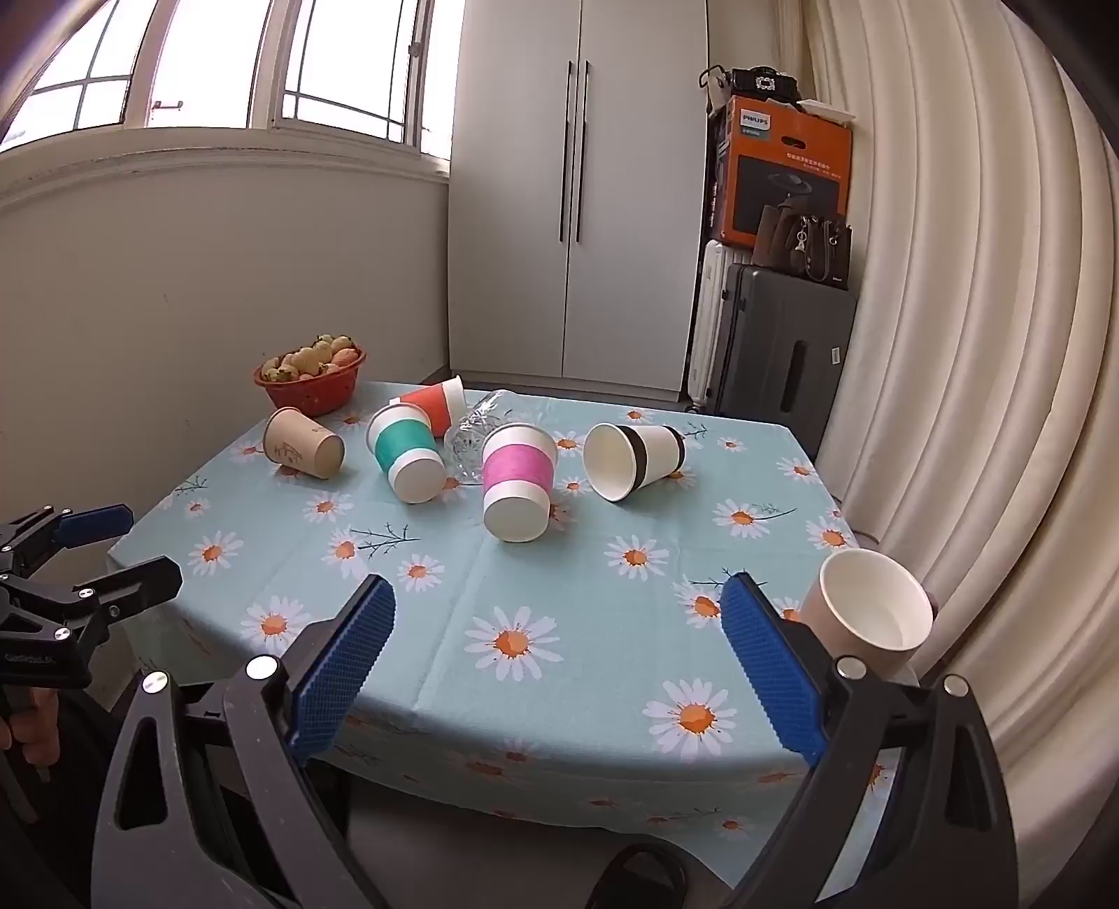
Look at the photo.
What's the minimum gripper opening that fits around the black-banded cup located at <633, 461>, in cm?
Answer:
6.3 cm
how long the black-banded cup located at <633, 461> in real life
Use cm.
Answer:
10.6 cm
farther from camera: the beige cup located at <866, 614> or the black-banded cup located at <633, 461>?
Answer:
the black-banded cup
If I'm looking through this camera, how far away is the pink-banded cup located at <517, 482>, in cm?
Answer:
35.0 cm
